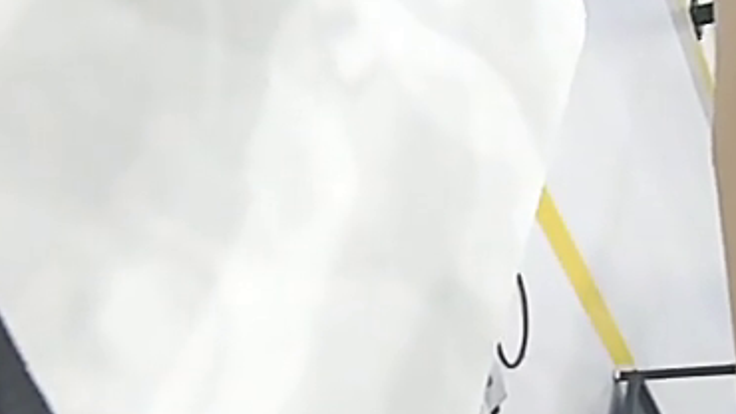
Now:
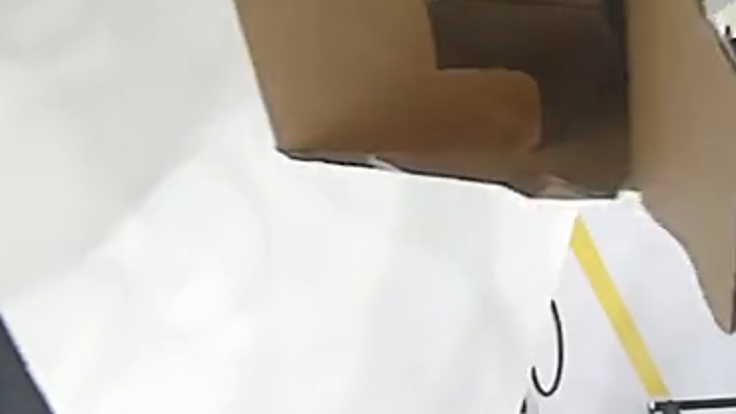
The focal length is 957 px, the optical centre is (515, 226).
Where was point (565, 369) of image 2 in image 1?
[531, 340]
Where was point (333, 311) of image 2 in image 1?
[287, 303]
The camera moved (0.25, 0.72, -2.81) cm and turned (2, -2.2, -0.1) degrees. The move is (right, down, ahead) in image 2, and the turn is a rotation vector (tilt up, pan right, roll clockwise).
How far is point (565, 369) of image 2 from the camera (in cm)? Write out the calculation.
In image 1: (531, 340)
Lens distortion: small
Without the rotation = (531, 340) rotated by (-2, 2.2, 0.1) degrees = (568, 374)
Shift in y = 374 - 369 = 5 px, too small to triangulate
Depth by eye ≈ 200.5 cm
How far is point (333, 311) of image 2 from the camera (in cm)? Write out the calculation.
In image 1: (287, 303)
Lens distortion: small
Without the rotation = (287, 303) rotated by (-2, 2.2, 0.1) degrees = (325, 336)
Shift in y = 336 - 311 = 25 px
Pixels from centre = 336 - 226 = 110 px
Depth = (focal length × move down - pixels from centre × move ahead) / shift = (957 × 0.72 - 110 × (-2.81)) / 25 = (689.04 - (-309.1)) / 25 = 998.14 / 25 = 39.9 cm
